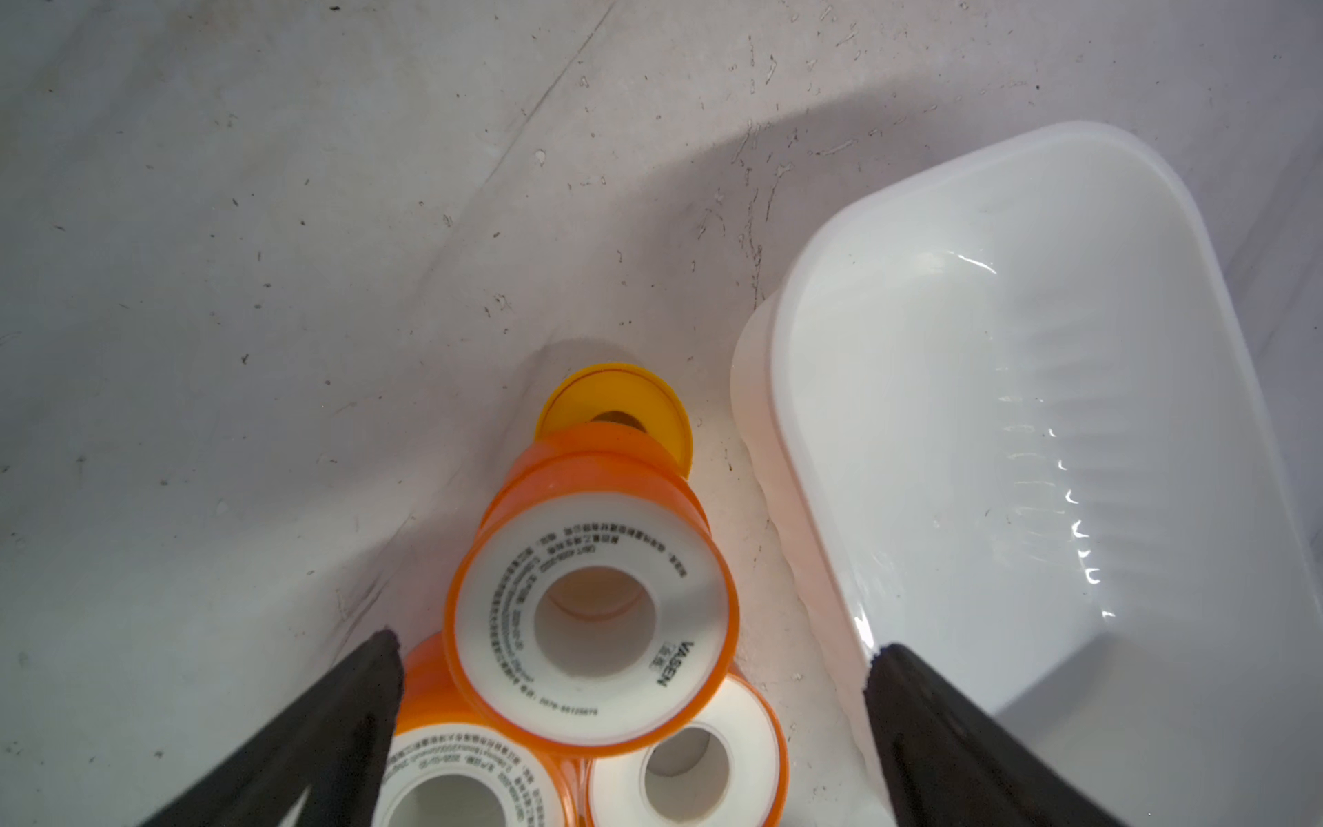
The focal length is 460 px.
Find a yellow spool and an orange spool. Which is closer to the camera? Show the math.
Yellow spool: pixel (613, 391), depth ~ 16.5 cm
Orange spool: pixel (590, 632), depth ~ 12.6 cm
Comparison: 12.6 < 16.5
Closer: orange spool
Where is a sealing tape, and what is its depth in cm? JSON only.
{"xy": [723, 782], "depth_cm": 16.6}
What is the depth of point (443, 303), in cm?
17.1
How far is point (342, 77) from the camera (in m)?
0.17
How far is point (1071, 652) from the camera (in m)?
0.21
